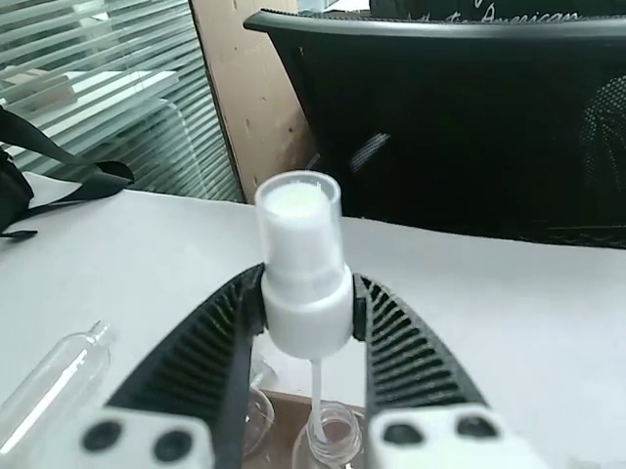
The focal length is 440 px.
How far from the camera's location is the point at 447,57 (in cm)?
38.5

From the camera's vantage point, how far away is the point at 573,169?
445 mm

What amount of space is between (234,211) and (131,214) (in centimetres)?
13.9

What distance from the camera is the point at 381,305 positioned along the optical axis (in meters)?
0.12

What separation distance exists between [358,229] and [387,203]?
0.12 meters

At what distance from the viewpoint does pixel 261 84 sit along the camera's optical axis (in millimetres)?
1250

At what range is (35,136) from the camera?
622 millimetres

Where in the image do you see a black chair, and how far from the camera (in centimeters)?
(460, 108), 42.9 centimeters

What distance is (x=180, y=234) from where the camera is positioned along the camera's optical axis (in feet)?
1.72

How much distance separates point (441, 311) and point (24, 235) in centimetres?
50.3

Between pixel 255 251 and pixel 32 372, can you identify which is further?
pixel 255 251

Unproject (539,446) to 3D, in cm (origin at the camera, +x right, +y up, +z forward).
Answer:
(13.1, -12.7, 26.5)

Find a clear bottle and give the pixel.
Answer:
(330,443)

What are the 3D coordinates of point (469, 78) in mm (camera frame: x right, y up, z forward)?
(133, 140, 397)

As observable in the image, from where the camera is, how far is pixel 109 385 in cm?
34.2

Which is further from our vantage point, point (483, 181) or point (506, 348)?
point (483, 181)

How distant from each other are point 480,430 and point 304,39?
0.43 meters

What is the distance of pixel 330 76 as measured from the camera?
1.520ft

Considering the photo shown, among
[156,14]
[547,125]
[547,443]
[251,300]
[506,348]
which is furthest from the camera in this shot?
[156,14]
